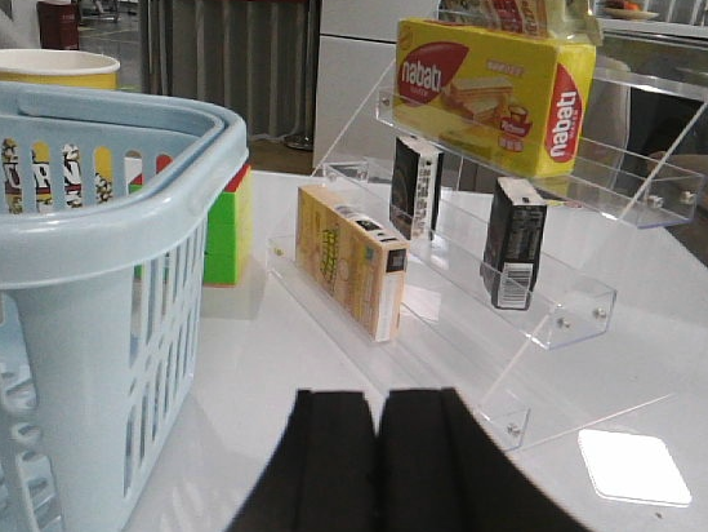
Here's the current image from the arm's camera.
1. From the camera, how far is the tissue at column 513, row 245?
39.4 centimeters.
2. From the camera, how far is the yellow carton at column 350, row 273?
51.5 centimeters.
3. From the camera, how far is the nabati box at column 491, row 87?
47.0 centimeters.
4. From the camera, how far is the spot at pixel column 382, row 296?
48.1 centimeters.
